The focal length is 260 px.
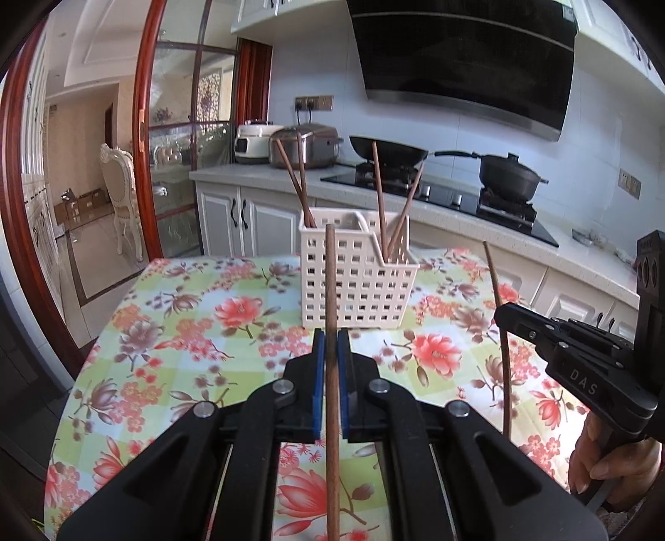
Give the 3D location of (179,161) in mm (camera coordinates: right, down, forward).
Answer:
(-860, -636, 1168)

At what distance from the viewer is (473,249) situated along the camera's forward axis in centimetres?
60.9

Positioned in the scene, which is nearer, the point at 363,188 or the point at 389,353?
the point at 389,353

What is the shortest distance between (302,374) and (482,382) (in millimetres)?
297

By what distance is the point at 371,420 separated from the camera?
0.223ft

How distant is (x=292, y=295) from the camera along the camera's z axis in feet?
1.368

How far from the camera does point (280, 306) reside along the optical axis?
391mm

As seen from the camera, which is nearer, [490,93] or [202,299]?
[202,299]

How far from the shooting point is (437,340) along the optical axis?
1.127 feet

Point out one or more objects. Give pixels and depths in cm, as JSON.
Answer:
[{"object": "white slotted caddy", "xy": [357, 283], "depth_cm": 31.3}, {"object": "floral bench", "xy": [187, 333], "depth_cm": 31.8}, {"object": "brown chopstick", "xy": [331, 375], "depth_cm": 11.8}]

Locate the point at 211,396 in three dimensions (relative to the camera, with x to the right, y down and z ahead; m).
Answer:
(-0.133, 0.136, 0.239)

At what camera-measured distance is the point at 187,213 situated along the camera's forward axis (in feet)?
4.413

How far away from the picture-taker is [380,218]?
332 mm

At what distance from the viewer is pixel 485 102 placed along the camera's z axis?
2.380ft

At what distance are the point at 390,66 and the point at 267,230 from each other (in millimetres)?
889

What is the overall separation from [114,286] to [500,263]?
2.376m

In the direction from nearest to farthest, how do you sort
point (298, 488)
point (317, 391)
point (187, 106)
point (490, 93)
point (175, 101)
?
point (317, 391) → point (298, 488) → point (490, 93) → point (175, 101) → point (187, 106)

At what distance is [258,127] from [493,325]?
1.323 meters
